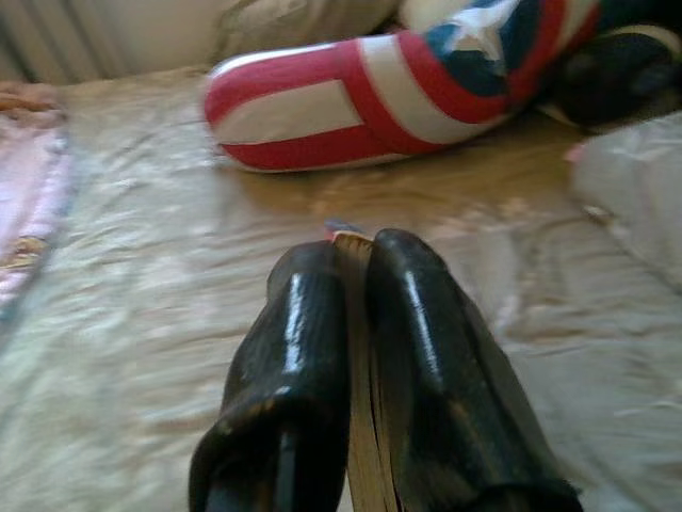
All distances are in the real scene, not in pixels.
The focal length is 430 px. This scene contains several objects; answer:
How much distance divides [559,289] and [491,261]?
0.292 feet

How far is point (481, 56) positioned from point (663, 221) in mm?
361

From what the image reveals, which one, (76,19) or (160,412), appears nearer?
(160,412)

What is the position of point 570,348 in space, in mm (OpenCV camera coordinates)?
(257, 104, 463)

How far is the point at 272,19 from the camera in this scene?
1.11 metres

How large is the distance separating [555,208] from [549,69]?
264mm

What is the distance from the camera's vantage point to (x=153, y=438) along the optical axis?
42.7cm

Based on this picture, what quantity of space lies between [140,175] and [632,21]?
942mm

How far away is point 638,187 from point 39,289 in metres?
0.83

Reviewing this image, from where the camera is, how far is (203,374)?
0.48 meters

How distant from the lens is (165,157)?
876mm

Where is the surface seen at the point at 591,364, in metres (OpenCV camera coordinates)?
(0.270, 0.117, 0.445)

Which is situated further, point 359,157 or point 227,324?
point 359,157

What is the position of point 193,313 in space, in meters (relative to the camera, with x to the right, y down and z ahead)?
(-0.183, 0.078, 0.552)

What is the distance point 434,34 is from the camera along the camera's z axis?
707 millimetres

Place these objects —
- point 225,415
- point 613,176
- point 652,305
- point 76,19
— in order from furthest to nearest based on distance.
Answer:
point 76,19, point 613,176, point 652,305, point 225,415

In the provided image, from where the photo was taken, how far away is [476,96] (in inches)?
26.95

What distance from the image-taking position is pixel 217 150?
0.88 meters

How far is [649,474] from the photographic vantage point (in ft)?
1.19

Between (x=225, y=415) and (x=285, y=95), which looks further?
(x=285, y=95)

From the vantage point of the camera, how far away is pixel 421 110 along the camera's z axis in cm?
67.6

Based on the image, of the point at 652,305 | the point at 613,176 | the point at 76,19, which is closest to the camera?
the point at 652,305

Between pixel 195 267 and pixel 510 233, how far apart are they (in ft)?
1.50
